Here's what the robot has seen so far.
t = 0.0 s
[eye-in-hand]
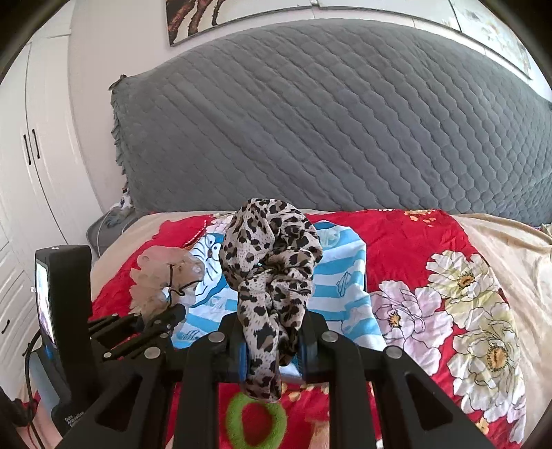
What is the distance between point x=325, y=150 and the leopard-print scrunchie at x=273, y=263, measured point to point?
47.3 centimetres

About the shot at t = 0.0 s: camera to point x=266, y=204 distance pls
12.2 centimetres

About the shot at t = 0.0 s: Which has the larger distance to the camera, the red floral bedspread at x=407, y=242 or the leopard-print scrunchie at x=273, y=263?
the red floral bedspread

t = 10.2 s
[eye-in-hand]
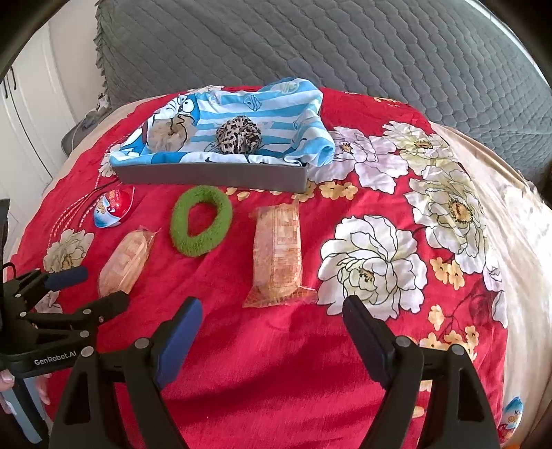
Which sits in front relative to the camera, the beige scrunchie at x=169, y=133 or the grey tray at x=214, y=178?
the grey tray

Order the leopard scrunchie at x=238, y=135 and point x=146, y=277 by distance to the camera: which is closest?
point x=146, y=277

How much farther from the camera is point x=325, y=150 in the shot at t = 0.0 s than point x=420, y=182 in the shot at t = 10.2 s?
26.2 centimetres

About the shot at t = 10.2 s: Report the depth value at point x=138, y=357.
6.0 centimetres

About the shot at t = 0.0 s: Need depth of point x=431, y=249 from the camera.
31.0 centimetres

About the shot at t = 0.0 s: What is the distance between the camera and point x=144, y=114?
53.4 centimetres

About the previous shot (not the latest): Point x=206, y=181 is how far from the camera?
61.0 centimetres

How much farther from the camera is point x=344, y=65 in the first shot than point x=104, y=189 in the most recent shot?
10.2 centimetres

